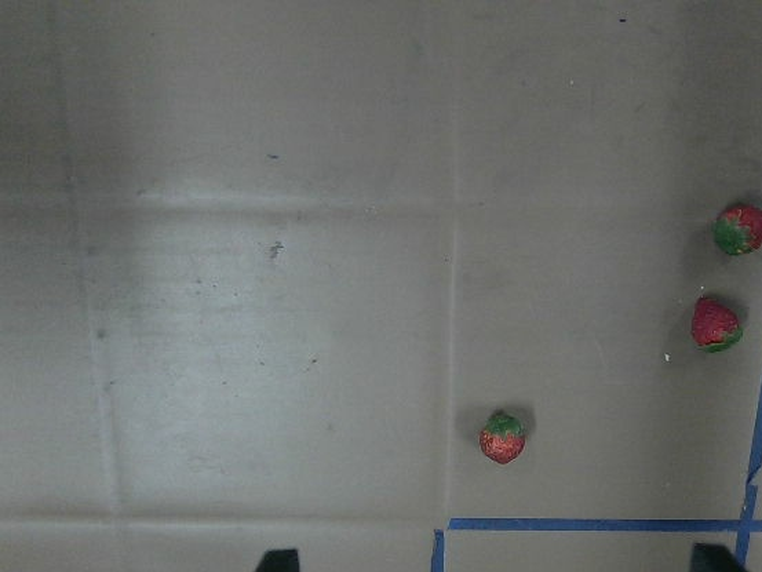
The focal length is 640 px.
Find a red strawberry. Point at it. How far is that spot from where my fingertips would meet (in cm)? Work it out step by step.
Where the fingertips would meet: pixel (492, 566), depth ≈ 16.0 cm
Red strawberry: pixel (714, 327), depth ≈ 42.8 cm
Forward = object depth - fingertip depth = 42.8 - 16.0 = 26.8 cm
Right of the fingertips ≈ 16.7 cm
Down from the fingertips ≈ -5.9 cm
Straight-line distance = sqrt(forward^2 + right^2 + down^2) = sqrt(26.8^2 + 16.7^2 + (-5.9)^2) = 32.1 cm
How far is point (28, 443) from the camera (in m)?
0.466
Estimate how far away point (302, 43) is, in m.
0.403
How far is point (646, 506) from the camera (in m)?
0.491
